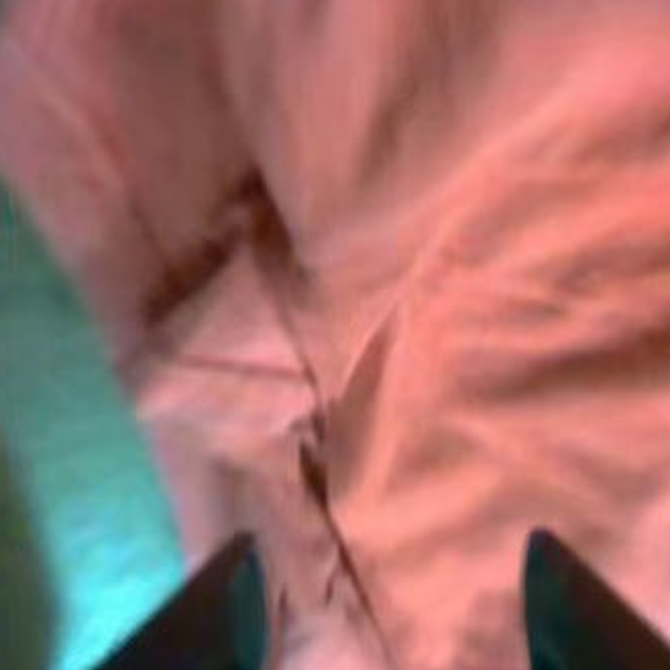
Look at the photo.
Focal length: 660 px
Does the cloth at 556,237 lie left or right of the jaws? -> Confirmed: right.
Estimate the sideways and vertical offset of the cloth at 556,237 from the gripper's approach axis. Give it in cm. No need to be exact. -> The gripper should go 3 centimetres right and 3 centimetres up.
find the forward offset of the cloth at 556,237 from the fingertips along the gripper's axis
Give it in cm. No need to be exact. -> Around 6 centimetres to go.
